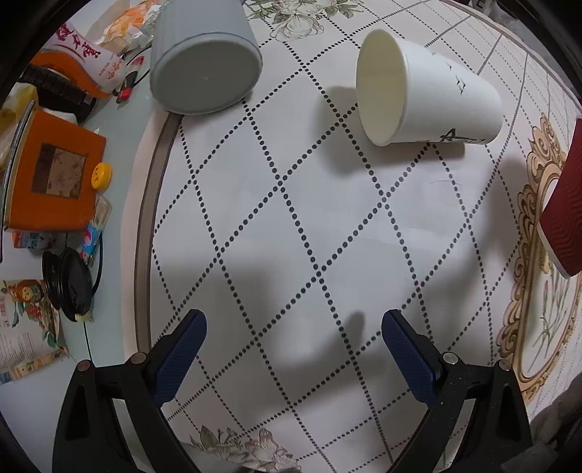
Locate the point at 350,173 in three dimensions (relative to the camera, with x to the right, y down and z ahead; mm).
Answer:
(37, -48, 136)

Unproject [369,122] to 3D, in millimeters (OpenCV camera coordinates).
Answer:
(49, -79, 121)

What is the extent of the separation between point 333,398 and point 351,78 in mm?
246

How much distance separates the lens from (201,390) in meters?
0.153

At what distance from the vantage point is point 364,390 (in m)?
0.133

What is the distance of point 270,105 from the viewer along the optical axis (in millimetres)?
143

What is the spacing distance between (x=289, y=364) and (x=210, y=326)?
6.4 cm

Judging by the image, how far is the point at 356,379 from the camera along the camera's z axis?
0.442ft

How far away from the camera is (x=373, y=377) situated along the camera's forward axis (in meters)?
0.133

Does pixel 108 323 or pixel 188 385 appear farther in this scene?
pixel 108 323

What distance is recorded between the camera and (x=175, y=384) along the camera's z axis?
2.77 inches

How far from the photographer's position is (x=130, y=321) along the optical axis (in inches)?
6.47

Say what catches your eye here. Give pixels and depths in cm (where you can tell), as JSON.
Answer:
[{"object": "white paper cup", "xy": [429, 91], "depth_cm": 7.0}, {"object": "grey cup", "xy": [204, 61]}, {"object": "black lid", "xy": [69, 287]}]

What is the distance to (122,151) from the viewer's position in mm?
172

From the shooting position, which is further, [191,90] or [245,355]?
[245,355]

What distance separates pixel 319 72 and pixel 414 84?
10.3cm

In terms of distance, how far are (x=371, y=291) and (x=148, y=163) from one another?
0.207 m
